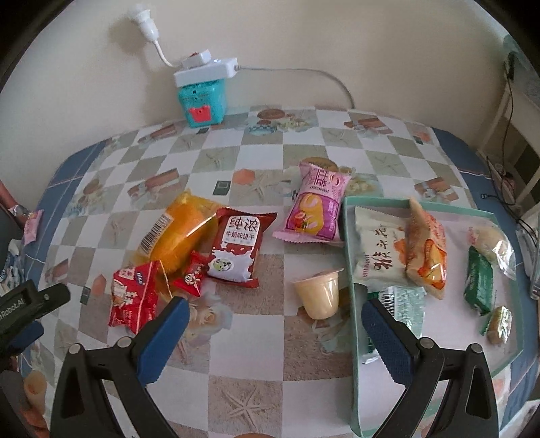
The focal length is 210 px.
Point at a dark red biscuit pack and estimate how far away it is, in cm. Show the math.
Pixel: (236, 247)
Endpoints: (214, 240), (258, 249)
Apparent size = sqrt((258 - 214)**2 + (249 - 240)**2) = 45 px
Real size ~ 4.4 cm
Distance from the camera = focal length * real size / apparent size = 210 * 4.4 / 45 = 20.5 cm
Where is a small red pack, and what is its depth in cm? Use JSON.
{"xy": [133, 296], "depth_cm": 14.9}
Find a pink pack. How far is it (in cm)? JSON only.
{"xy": [317, 205], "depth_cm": 19.6}
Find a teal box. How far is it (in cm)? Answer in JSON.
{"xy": [202, 100], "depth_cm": 29.7}
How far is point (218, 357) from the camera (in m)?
0.162
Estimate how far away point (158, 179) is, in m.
0.279
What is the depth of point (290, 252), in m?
0.212
